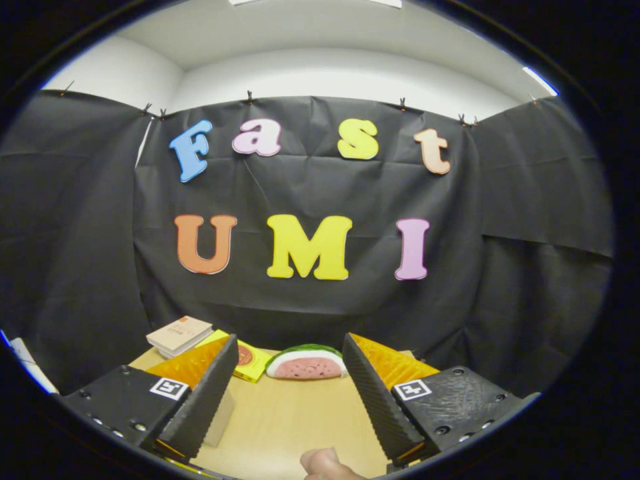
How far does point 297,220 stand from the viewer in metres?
0.905

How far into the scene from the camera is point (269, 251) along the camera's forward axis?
2.945 feet

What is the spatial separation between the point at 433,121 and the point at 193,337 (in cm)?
168.3

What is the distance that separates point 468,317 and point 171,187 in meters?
1.773

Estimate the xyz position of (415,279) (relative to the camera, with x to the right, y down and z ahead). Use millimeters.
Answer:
(440, 199, 900)

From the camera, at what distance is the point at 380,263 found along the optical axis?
2.935ft

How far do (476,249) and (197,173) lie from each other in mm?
1472

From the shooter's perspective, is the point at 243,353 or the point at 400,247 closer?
the point at 243,353

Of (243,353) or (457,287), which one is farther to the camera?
(457,287)

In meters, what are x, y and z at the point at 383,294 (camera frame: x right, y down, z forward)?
(0.279, 0.268, 0.885)

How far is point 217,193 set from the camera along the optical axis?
2.971 feet

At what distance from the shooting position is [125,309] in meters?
0.716

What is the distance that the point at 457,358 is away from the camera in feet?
2.616

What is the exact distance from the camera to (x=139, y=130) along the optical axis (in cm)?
78.1

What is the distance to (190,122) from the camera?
915 mm

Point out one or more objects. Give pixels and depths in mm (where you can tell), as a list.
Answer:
- light wooden table (293, 427)
- black cloth wall (306, 193): 905 mm

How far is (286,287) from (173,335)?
1.777 feet
